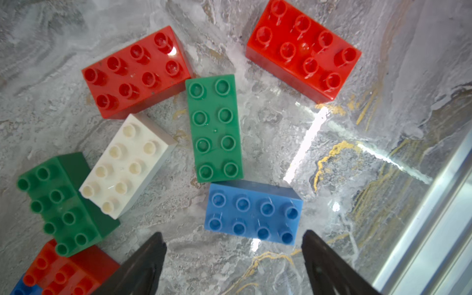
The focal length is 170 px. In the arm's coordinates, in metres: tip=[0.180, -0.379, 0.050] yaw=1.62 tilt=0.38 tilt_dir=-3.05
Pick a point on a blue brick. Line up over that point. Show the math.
Blue brick: pixel (254, 210)
Spot straight below the gripper: (234, 223)
Gap right in the picture ~ 0.013 m
Gap up in the picture ~ 0.007 m
Picture right, in the arm's axes = (cos(yaw), sin(yaw)) = (cos(1.62), sin(1.62)) = (-0.049, 0.999)
Picture up, in the arm's axes = (-sin(yaw), cos(yaw)) = (-0.999, -0.049)
Move = gap right * picture right + gap up * picture up = 0.013 * (-0.049, 0.999) + 0.007 * (-0.999, -0.049) = (-0.008, 0.013) m
New position = tip + move = (0.180, -0.379) + (-0.008, 0.013) = (0.172, -0.366) m
Length of the move = sqrt((-0.008)**2 + 0.013**2) = 0.015 m
Already lined up (within 0.02 m)? 0.015 < 0.02, so yes
